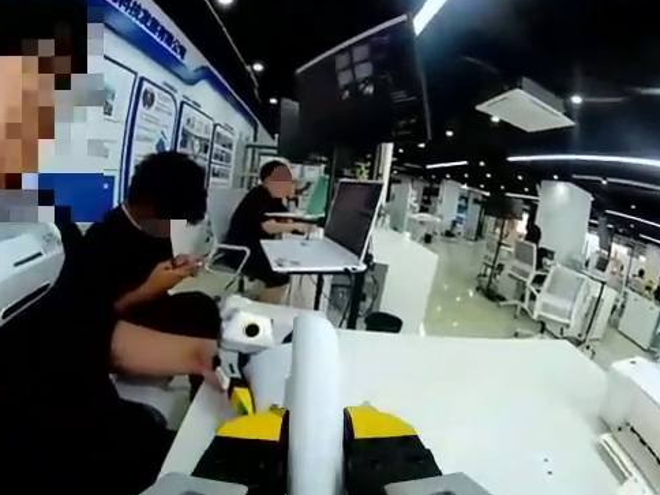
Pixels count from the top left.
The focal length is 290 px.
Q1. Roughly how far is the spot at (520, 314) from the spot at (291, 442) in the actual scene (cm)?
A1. About 426.0 cm

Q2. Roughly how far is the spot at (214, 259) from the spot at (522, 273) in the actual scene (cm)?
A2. About 353.2 cm

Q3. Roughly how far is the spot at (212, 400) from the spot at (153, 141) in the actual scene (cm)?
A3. About 227.4 cm

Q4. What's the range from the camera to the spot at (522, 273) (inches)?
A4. About 121.6 in

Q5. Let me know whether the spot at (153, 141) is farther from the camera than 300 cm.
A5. Nope

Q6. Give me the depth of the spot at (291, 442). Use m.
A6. About 0.081 m

